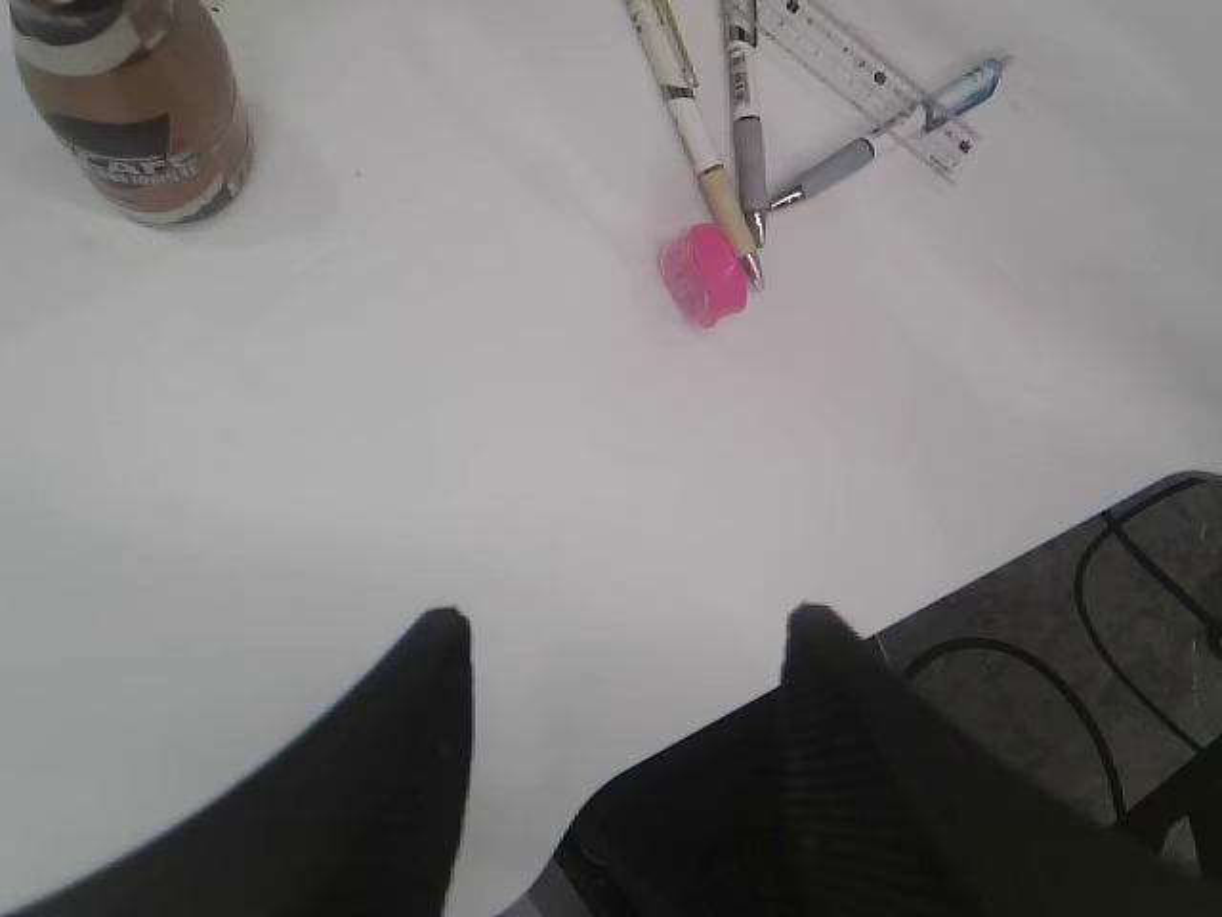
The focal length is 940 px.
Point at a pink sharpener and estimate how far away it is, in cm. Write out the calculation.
Position in the image: (701, 272)
Edge pixels: (682, 234), (725, 315)
Apparent size = √((725 - 682)² + (315 - 234)²) = 92 px
Actual size ≈ 3.6 cm
Depth = focal length × actual size / apparent size = 940 × 3.6 / 92 = 36.8 cm
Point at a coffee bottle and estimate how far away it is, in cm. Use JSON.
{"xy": [128, 77], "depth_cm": 25.2}
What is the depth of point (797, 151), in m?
0.42
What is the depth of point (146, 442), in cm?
33.8
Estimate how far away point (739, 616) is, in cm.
38.9
